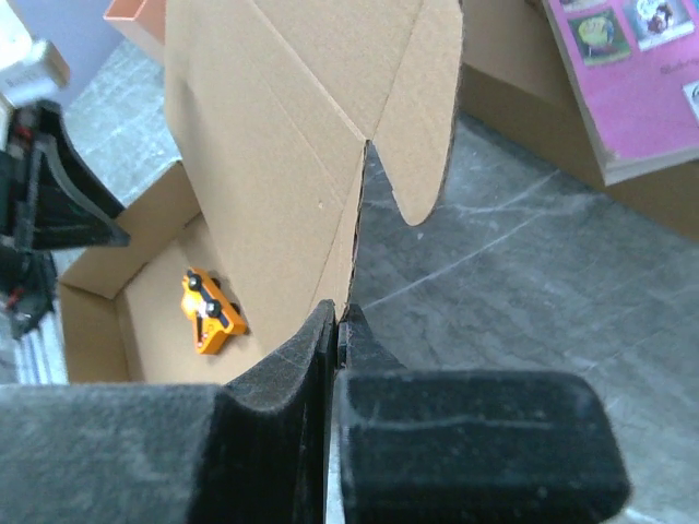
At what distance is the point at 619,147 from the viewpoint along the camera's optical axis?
0.177 m

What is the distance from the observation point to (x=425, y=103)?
12.2 cm

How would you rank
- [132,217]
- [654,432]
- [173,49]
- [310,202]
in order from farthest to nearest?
1. [132,217]
2. [173,49]
3. [654,432]
4. [310,202]

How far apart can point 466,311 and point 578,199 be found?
0.341ft

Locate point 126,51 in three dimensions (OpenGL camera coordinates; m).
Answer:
(-0.373, 0.334, -0.684)

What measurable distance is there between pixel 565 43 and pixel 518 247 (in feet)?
0.419

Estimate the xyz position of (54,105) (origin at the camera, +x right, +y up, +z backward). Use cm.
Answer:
(-24.5, 12.4, -34.2)

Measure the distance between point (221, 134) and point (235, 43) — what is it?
0.063 meters

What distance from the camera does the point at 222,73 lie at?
0.260 meters

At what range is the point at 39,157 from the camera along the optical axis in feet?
1.010

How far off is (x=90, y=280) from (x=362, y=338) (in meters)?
0.442

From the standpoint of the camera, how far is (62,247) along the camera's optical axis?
1.187 ft

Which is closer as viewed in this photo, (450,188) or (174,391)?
(174,391)

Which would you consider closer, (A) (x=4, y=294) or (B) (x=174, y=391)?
(B) (x=174, y=391)

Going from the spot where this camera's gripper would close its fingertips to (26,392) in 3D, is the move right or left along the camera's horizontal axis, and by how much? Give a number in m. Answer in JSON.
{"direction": "left", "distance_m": 0.023}

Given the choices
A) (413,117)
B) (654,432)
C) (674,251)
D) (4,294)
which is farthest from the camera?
(4,294)

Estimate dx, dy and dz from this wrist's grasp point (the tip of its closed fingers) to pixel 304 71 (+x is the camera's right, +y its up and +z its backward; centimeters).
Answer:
(-1.8, 9.2, -2.3)

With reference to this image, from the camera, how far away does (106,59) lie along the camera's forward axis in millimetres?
730

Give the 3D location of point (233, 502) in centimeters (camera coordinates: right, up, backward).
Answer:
(-1.1, -2.2, -3.8)

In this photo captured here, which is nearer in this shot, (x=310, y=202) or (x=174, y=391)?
(x=174, y=391)

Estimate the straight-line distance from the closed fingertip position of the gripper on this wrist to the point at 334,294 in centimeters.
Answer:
1.6

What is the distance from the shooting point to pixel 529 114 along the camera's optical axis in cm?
27.1

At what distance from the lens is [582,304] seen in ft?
0.849

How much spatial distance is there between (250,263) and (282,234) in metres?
0.055

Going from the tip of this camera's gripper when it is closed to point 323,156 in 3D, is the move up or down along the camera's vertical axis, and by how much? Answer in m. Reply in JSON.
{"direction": "up", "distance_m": 0.057}

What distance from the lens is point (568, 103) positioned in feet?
0.784

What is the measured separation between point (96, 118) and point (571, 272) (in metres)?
0.698
